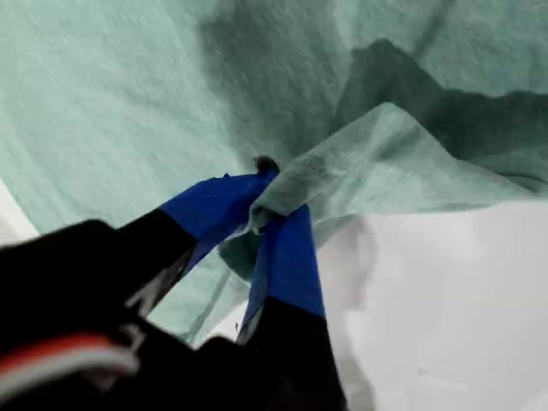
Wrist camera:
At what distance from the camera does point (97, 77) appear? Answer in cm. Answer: 24.1 cm.
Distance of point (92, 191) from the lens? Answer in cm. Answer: 29.0 cm.
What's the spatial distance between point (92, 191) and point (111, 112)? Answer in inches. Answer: 2.6 in.
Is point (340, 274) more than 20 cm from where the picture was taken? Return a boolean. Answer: True
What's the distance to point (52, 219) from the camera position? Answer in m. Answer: 0.316 m.
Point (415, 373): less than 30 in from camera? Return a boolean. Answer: True
